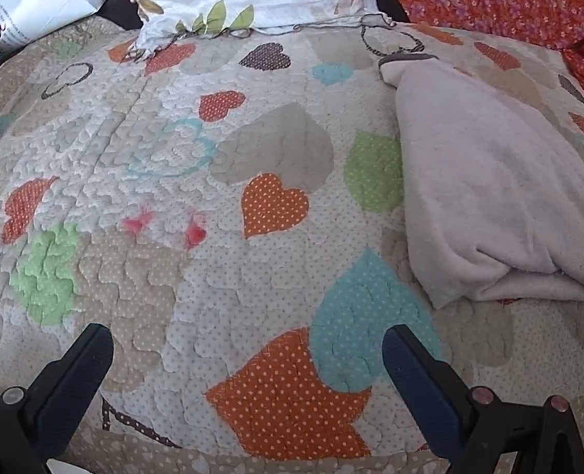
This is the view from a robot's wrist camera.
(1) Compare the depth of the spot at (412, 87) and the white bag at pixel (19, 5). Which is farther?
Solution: The white bag at pixel (19, 5)
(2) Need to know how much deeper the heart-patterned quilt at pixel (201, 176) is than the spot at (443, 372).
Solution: 19.6cm
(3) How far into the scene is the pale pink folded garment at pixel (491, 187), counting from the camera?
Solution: 19.2cm
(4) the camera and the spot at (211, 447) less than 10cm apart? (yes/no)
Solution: No
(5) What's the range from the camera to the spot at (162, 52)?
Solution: 42.9cm
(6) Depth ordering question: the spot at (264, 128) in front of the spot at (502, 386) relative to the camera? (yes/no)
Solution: No
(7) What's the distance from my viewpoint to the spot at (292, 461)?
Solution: 15.6cm
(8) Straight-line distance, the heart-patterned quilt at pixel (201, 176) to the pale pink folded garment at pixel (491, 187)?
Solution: 23.9cm
